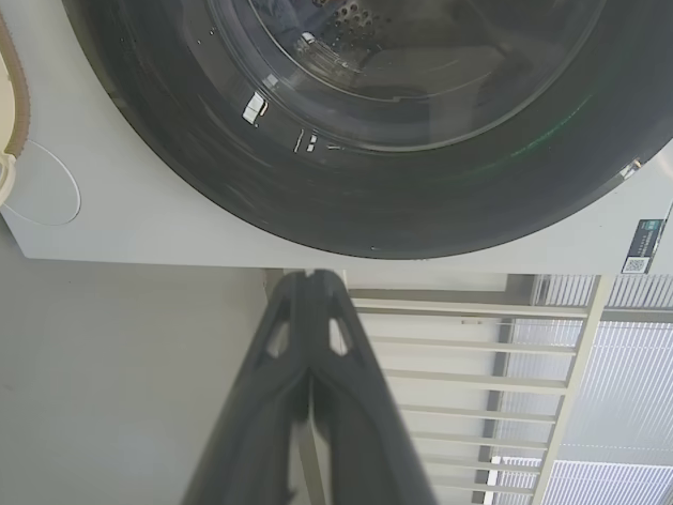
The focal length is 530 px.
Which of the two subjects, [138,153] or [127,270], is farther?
[127,270]

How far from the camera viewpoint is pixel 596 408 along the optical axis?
173.9cm

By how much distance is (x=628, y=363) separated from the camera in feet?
5.24

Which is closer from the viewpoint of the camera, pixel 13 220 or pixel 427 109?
pixel 427 109

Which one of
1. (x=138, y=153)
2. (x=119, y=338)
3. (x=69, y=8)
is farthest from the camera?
(x=119, y=338)

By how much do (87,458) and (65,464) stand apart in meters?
0.05

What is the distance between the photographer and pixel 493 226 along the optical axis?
1.401ft

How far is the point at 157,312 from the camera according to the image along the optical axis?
95.8 cm

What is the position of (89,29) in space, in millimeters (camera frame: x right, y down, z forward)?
(-175, -158, 352)

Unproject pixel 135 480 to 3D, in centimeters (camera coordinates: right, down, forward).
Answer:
(-33.0, 37.5, 89.8)

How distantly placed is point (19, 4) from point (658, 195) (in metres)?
0.54

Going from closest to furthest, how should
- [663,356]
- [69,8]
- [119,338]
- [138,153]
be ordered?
1. [69,8]
2. [138,153]
3. [119,338]
4. [663,356]

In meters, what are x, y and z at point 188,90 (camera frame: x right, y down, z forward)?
(-0.110, -0.120, 0.380)

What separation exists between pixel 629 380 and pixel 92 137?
1.69 m

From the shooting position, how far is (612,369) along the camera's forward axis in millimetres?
1626

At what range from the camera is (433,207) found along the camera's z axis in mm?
427

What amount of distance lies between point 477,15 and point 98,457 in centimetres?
76.7

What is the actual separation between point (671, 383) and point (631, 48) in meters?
1.60

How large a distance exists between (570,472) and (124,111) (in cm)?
206.4

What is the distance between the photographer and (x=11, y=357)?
59.5 cm

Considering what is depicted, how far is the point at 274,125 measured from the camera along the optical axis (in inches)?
16.46

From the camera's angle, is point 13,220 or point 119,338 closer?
point 13,220

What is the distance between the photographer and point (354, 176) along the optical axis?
0.43 metres
